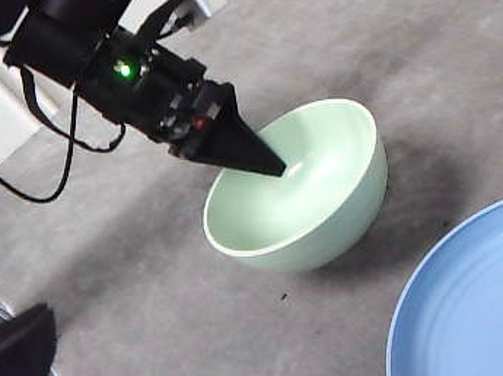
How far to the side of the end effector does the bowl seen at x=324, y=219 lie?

Maybe 1.6 cm right.

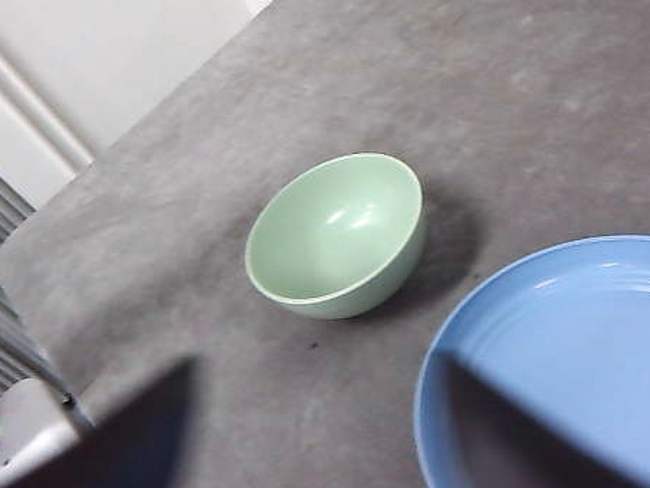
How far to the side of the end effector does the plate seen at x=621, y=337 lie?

Maybe 16.6 cm right.

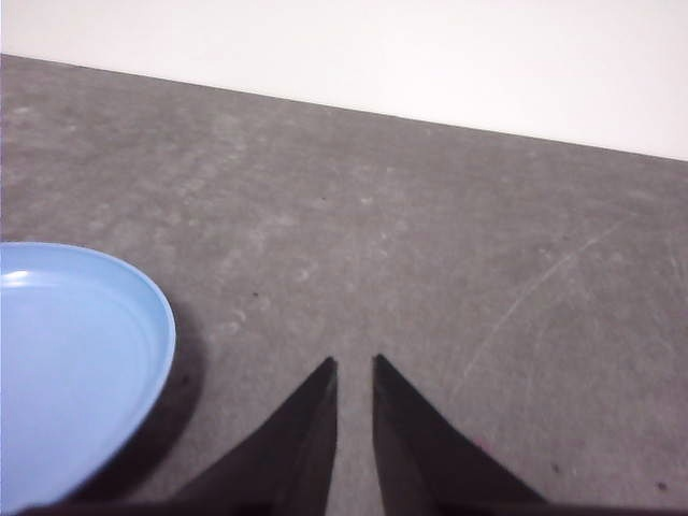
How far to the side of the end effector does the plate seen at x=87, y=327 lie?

Maybe 15.3 cm left.

